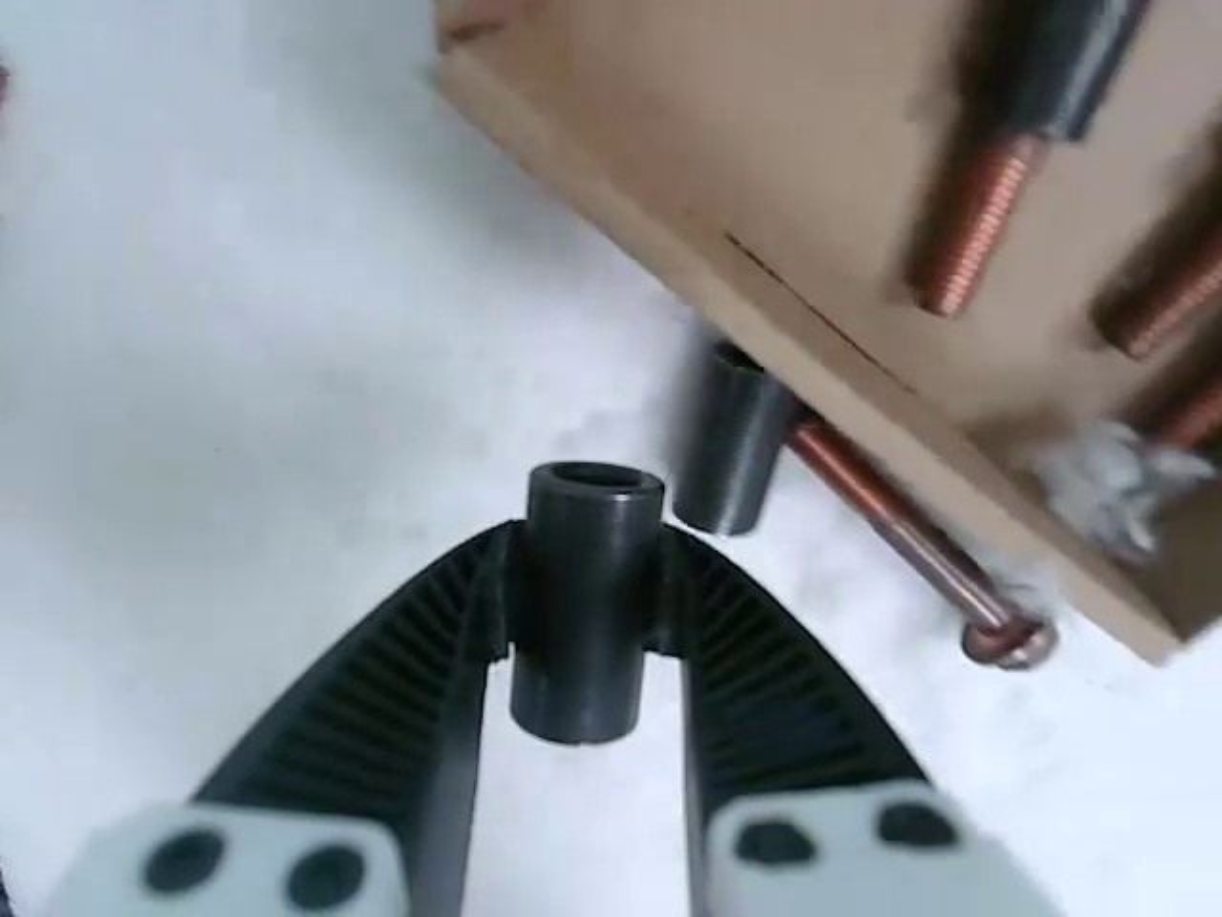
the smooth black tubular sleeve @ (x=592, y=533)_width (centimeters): 2
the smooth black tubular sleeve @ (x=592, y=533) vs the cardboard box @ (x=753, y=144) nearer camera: smooth black tubular sleeve
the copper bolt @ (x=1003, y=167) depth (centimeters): 14
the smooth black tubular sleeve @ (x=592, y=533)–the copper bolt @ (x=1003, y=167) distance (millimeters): 93
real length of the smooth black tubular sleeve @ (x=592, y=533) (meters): 0.04
